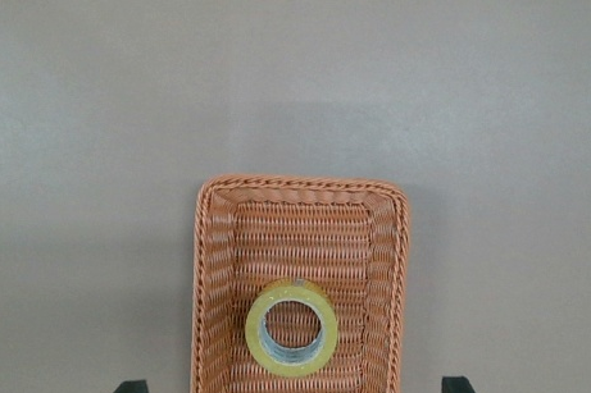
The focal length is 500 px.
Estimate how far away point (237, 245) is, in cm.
62.9
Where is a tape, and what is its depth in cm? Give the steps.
Location: (278, 359)
Edge pixels: (245, 334), (336, 321)
Size in pixels = sqrt((336 - 245)**2 + (334 - 321)**2) = 92 px
Physical size ~ 10.9 cm
Distance from the camera = focal length * physical size / size in pixels = 500 * 10.9 / 92 = 59.2 cm
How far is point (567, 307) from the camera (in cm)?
63.9
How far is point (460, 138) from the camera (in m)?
0.62
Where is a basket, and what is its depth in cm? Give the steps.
Location: (335, 233)
Edge pixels: (194, 316), (401, 322)
Size in pixels = sqrt((401 - 194)**2 + (322 - 316)**2) = 207 px
Physical size ~ 24.2 cm
Distance from the camera = focal length * physical size / size in pixels = 500 * 24.2 / 207 = 58.5 cm
